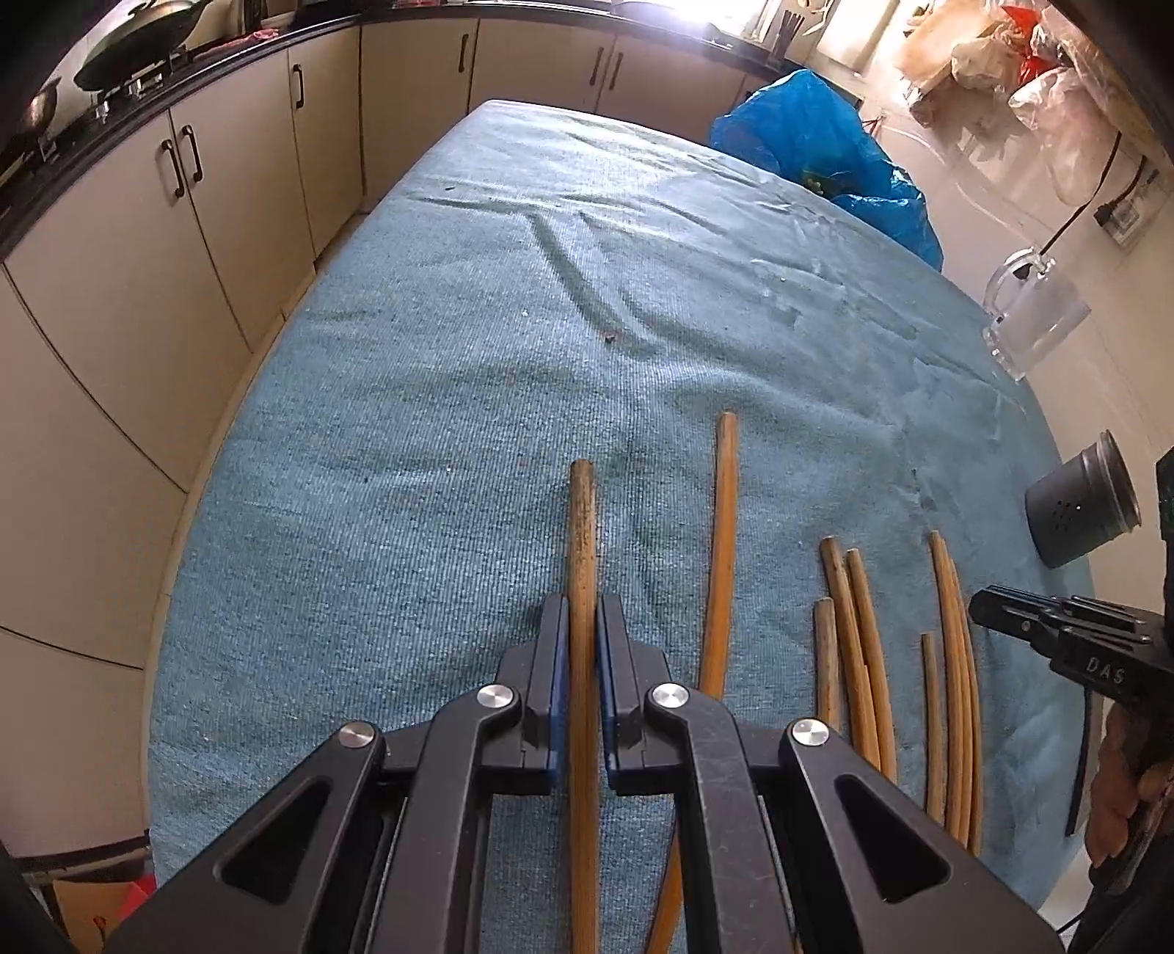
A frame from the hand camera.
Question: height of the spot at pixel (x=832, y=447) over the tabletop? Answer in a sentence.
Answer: It's 0 mm up.

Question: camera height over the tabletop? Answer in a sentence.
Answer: It's 130 mm up.

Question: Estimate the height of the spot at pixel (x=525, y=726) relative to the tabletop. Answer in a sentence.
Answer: It's 47 mm up.

